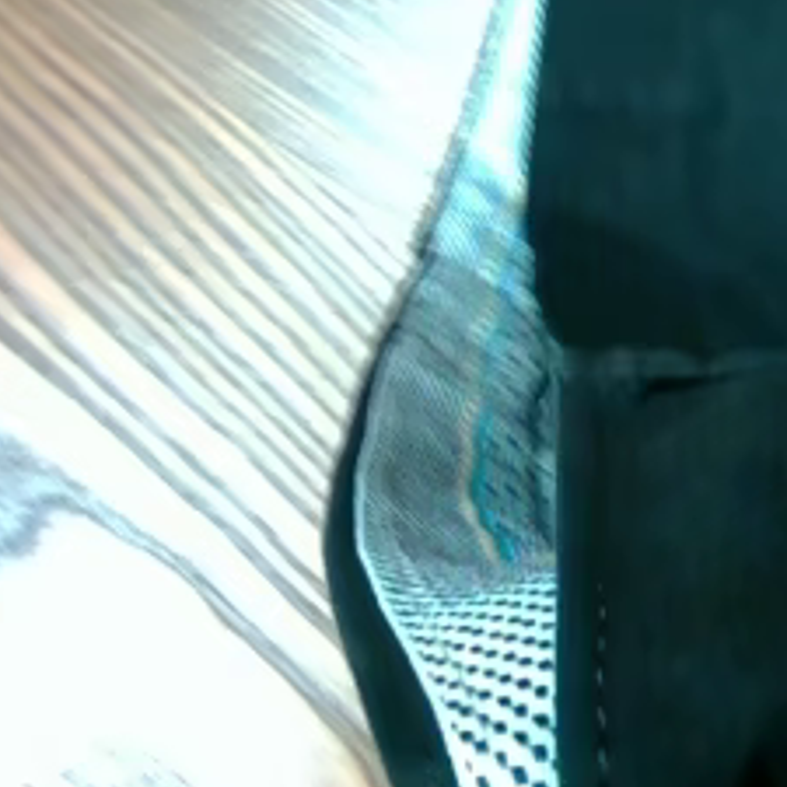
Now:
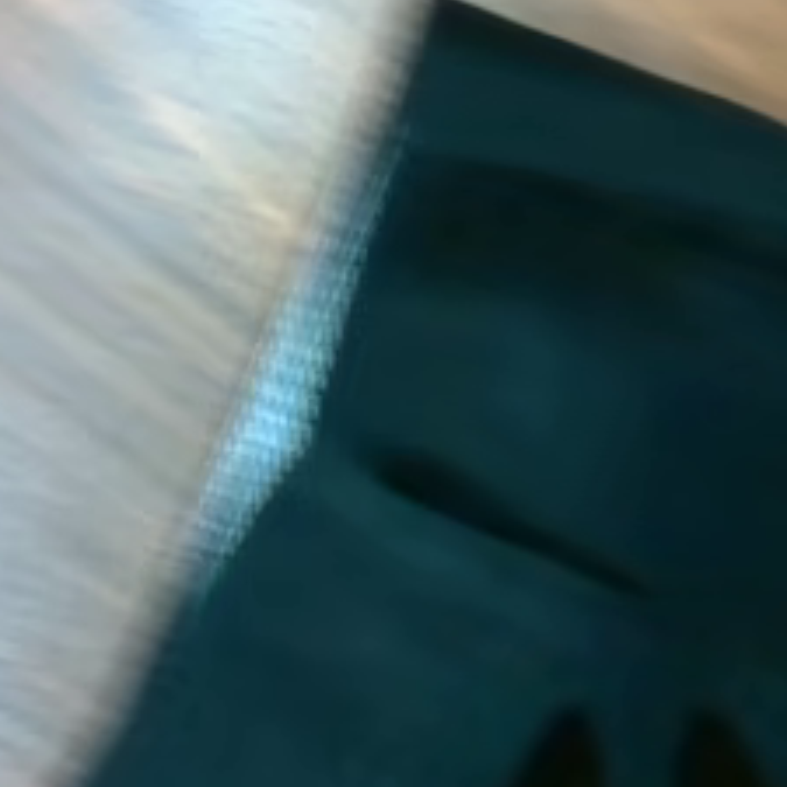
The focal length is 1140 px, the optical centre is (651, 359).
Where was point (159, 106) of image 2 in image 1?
out of view
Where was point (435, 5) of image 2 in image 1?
out of view
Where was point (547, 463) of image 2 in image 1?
out of view
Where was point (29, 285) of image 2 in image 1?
out of view
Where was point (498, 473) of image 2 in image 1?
out of view
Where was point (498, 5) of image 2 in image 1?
out of view
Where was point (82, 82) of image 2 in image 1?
out of view
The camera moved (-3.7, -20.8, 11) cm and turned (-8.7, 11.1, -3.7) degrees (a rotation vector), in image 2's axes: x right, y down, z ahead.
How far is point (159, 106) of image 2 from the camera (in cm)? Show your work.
In image 1: out of view, so can't triangulate
Depth ≈ 17.0 cm
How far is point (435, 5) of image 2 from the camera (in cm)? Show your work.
In image 1: out of view, so can't triangulate
Depth ≈ 17.4 cm
